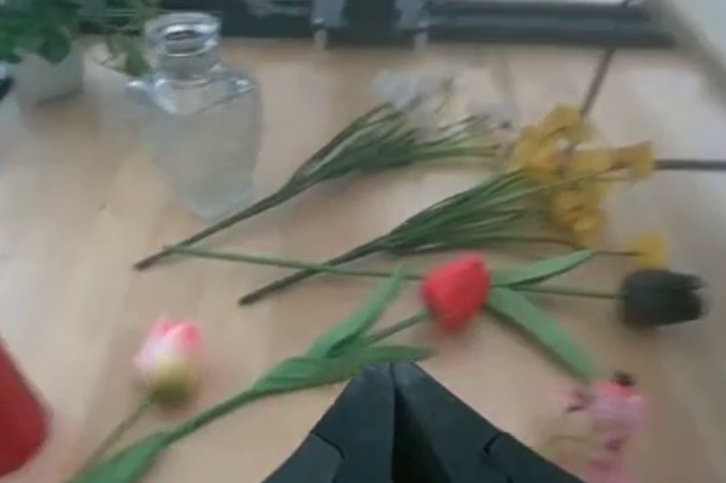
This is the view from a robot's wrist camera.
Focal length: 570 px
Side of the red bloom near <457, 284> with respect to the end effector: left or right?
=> right
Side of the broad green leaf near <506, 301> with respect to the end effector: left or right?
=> right
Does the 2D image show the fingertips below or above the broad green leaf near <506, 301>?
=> below
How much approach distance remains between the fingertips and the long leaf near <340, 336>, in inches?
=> 7.8 in
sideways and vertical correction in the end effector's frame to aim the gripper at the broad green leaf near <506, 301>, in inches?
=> right by 3.8 in / down by 2.8 in
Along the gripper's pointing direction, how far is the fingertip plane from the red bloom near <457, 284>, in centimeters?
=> 21.1 cm
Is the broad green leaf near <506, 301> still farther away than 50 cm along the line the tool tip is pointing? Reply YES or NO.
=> NO
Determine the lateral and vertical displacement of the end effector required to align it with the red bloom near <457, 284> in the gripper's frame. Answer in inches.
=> right by 2.4 in / down by 2.1 in
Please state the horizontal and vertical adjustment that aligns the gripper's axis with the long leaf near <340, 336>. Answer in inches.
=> left by 0.3 in / down by 3.1 in
